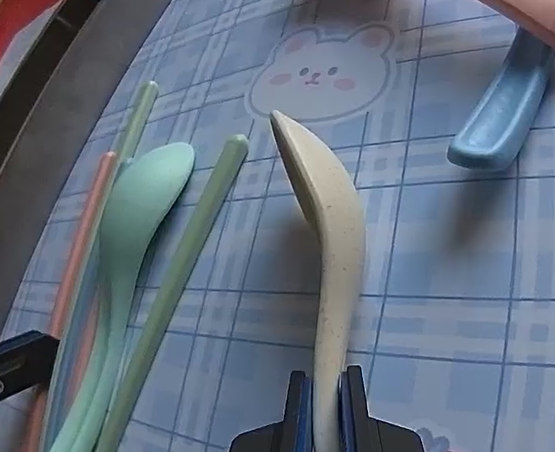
estimated depth of point <23, 143>	25 cm
estimated depth of point <383, 428>	9 cm
estimated depth of point <227, 364>	16 cm
estimated depth of point <200, 202>	19 cm
estimated depth of point <320, 36>	20 cm
